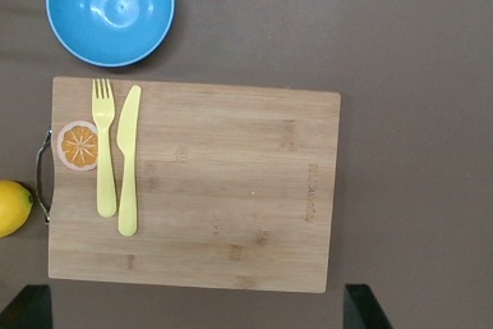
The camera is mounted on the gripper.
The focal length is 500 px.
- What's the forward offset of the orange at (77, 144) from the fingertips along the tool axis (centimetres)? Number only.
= 40.0
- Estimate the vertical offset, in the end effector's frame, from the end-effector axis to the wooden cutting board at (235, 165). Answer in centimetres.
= down by 4.0
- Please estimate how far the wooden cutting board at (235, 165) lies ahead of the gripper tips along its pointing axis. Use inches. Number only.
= 16.0
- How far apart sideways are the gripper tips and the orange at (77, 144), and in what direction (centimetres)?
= left by 16.5
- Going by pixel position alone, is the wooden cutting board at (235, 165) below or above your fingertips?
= Above
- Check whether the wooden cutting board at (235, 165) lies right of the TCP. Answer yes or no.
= Yes
